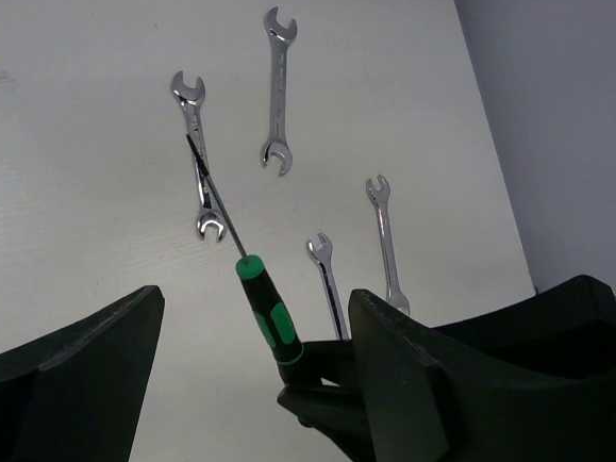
- If a hook dragged the silver wrench at pixel (192, 98) horizontally until it lined up with the picture's centre, would it move left or right?
- Right.
- In a camera frame with z pointing forward, is the z-offset from the green-black screwdriver at pixel (269, 311) to the silver wrench at pixel (192, 98) negative or positive?
- Positive.
- Under the rule 'ignore the green-black screwdriver at pixel (269, 311) unless it is the nearer of it and the silver wrench at pixel (192, 98) to the lens', is the green-black screwdriver at pixel (269, 311) ignored?
- No.
- Reading the image line by line, starting at the top like a page of text, which of the silver wrench at pixel (192, 98) or the green-black screwdriver at pixel (269, 311) comes earlier?
- The silver wrench.
